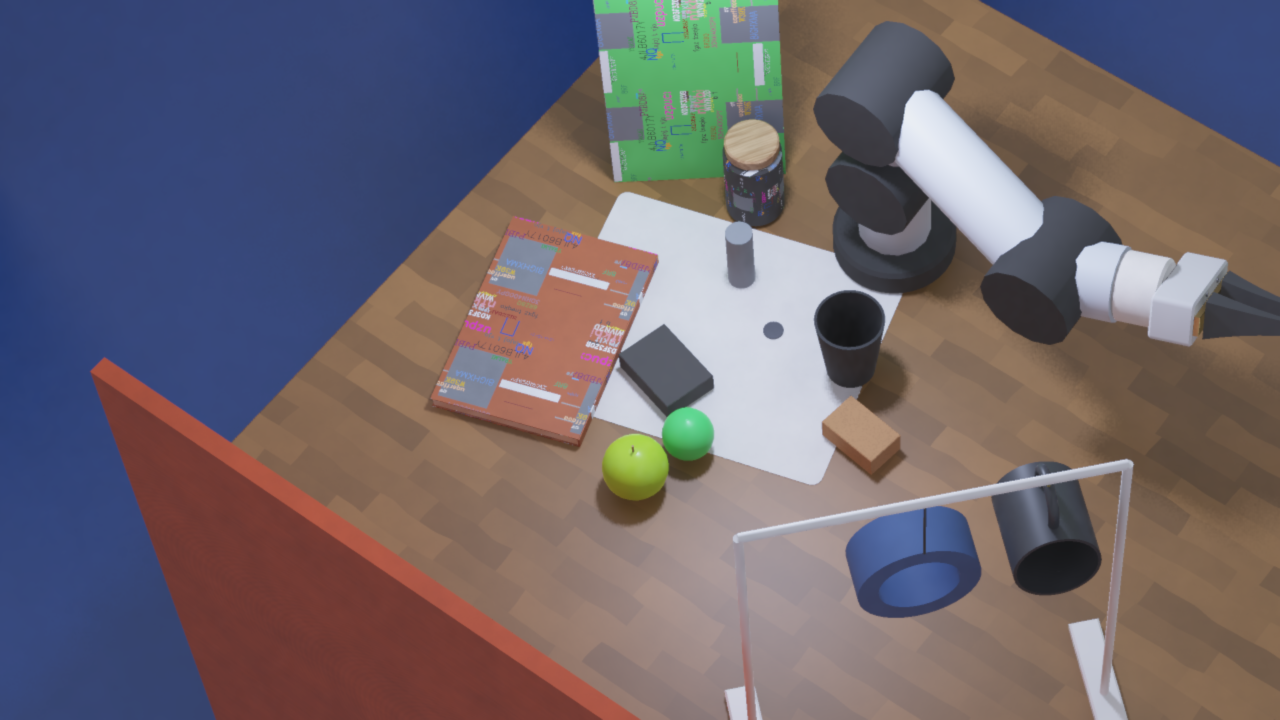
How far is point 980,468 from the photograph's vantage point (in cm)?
357.0

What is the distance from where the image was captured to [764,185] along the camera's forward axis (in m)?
3.680

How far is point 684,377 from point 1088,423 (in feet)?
1.363

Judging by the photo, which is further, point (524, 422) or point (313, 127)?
point (313, 127)

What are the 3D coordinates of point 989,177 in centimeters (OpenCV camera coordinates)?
(34.1, -17.8, 343.8)

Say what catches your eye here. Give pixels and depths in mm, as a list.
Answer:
- ball (688, 434): 3554 mm

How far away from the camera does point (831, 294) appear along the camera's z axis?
11.765ft

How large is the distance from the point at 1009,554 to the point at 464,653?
0.518m

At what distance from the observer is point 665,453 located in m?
3.560

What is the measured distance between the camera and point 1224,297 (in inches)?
132.11

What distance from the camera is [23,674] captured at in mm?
4434

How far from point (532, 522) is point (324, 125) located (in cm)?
142.8

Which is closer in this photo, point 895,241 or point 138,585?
point 895,241

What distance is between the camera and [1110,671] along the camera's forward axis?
337.2cm

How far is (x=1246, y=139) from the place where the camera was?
15.617 feet

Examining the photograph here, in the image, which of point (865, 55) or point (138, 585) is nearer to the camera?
point (865, 55)

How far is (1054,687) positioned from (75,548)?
157.6cm

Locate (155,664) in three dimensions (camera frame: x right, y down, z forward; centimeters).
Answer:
(-60.9, 38.3, 443.0)
